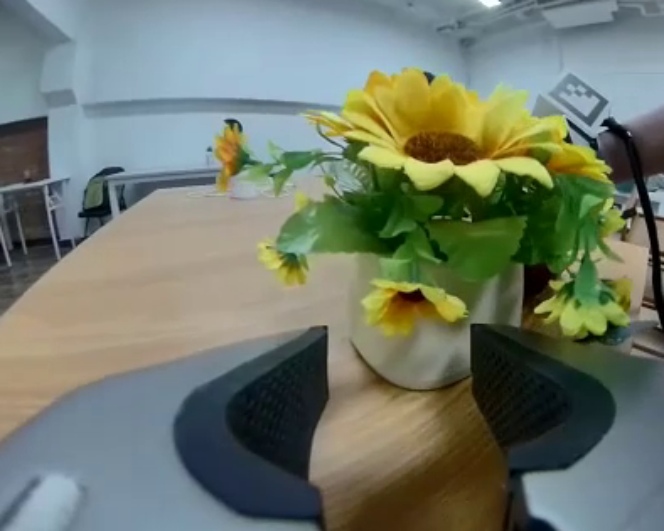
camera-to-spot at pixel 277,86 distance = 261 centimeters.
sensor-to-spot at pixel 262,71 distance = 247 centimeters.
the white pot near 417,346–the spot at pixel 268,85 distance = 334 centimeters.
